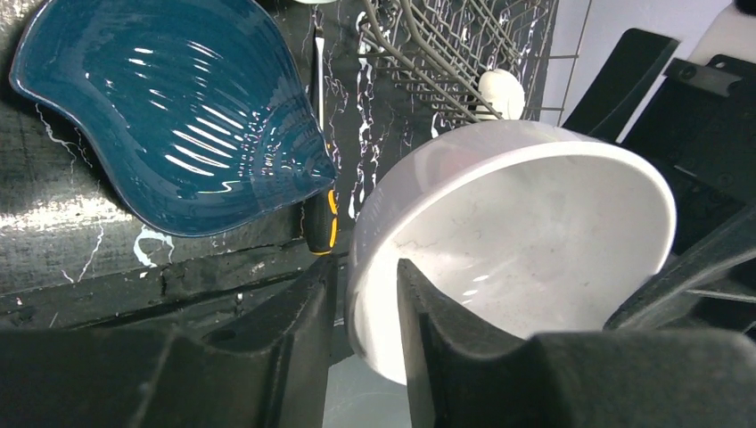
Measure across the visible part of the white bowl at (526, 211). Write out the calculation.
Actual size ~ 9.6 cm
Edge pixels: (350, 277), (670, 190)
Size in the image = sqrt((670 - 350)**2 + (277 - 190)**2) = 332 px
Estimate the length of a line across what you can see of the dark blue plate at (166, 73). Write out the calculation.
Actual size ~ 14.3 cm
Edge pixels: (85, 136), (290, 56)
Size in the image = sqrt((290 - 85)**2 + (136 - 56)**2) = 220 px
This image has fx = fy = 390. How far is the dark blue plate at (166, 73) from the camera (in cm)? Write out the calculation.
Depth = focal length * actual size / size in the image = 390 * 14.3 / 220 = 25.4 cm
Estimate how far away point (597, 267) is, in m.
0.15
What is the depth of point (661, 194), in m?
0.11
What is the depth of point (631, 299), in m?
0.14
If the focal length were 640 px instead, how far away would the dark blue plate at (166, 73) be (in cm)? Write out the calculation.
Depth = focal length * actual size / size in the image = 640 * 14.3 / 220 = 41.6 cm
